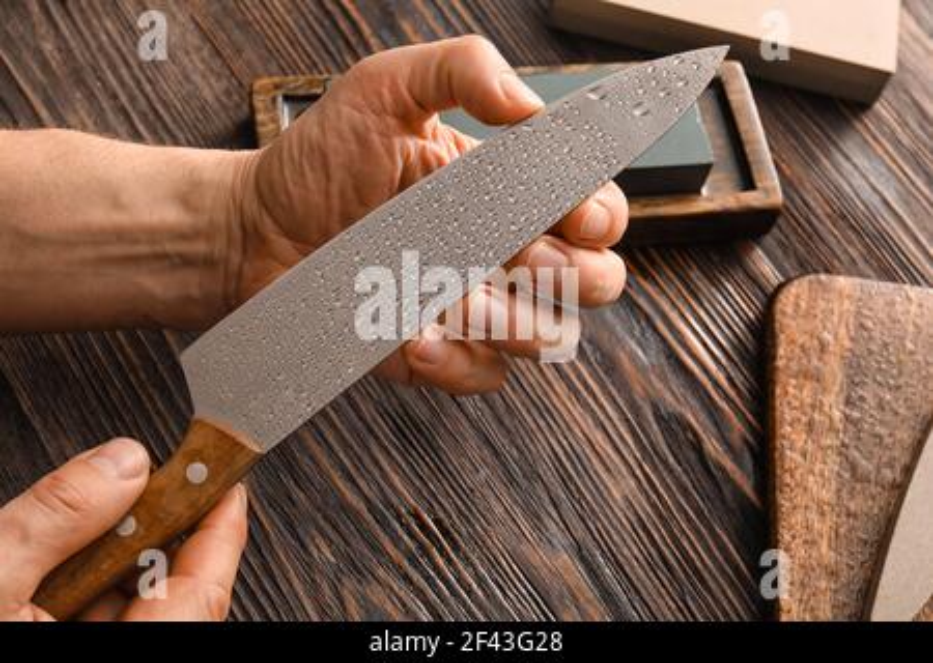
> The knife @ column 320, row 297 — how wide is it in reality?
Around 44 millimetres.
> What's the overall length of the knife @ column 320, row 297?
Around 319 millimetres.
